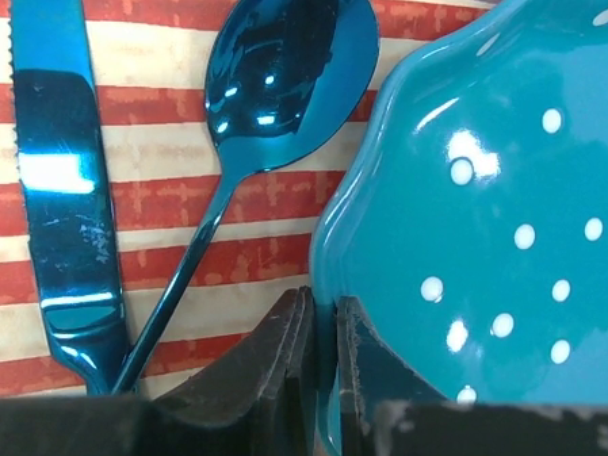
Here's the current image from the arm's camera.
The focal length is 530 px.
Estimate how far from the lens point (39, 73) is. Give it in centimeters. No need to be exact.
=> Looks like 13 cm.
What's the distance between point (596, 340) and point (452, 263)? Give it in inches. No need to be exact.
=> Estimated: 3 in.
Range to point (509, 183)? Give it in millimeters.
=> The depth is 164 mm.
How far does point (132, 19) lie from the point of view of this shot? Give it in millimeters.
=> The camera is 136 mm from point (132, 19).
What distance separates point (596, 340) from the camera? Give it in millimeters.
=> The depth is 183 mm.
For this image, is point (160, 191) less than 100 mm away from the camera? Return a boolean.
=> false
